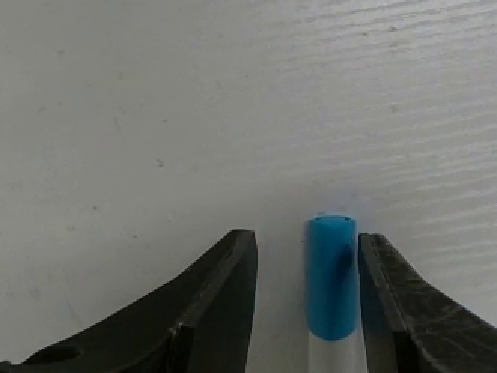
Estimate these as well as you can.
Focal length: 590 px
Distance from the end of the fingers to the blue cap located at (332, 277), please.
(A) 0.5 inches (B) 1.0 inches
(A)
